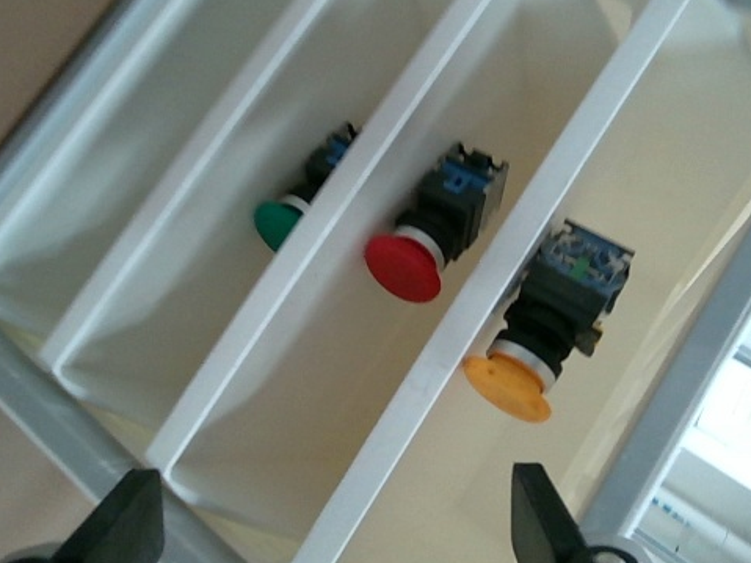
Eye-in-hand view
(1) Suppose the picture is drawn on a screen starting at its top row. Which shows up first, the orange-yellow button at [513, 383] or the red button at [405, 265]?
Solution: the red button
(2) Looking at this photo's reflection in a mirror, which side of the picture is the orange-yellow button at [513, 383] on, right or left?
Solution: left
